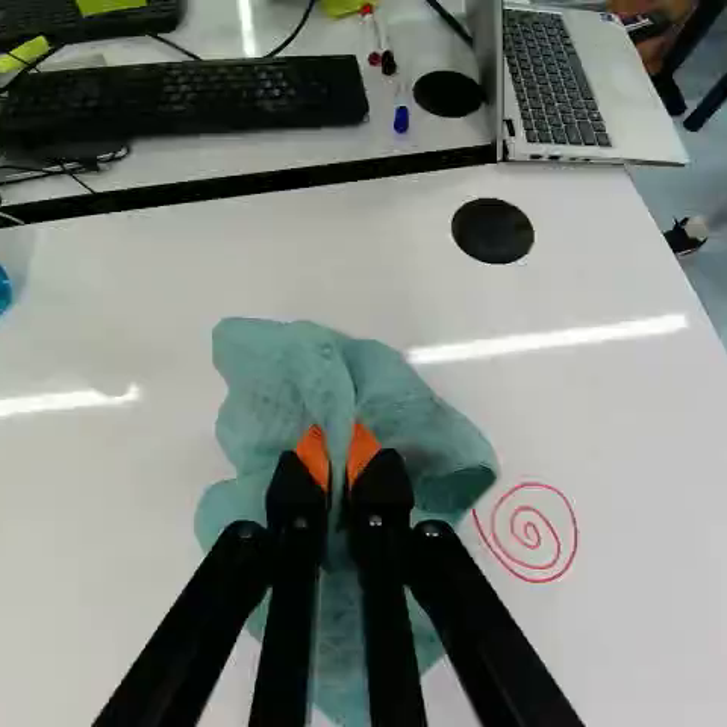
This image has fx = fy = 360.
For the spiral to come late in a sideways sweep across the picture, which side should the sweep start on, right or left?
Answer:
left
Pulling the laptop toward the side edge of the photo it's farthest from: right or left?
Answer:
left
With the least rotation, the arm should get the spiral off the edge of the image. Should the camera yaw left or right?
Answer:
left
